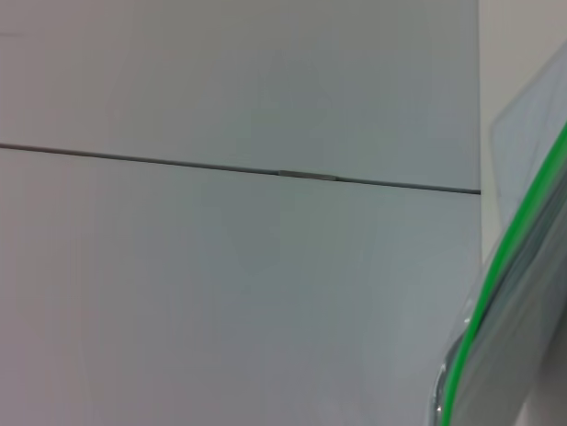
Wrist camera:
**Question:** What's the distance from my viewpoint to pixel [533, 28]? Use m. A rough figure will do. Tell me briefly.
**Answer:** 0.38 m from the camera.

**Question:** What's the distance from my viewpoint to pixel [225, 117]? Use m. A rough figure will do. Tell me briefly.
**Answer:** 0.42 m from the camera.

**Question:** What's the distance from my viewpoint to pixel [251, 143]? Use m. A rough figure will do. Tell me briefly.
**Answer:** 0.42 m from the camera.

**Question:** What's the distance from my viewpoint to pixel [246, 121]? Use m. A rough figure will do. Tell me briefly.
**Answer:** 0.42 m from the camera.

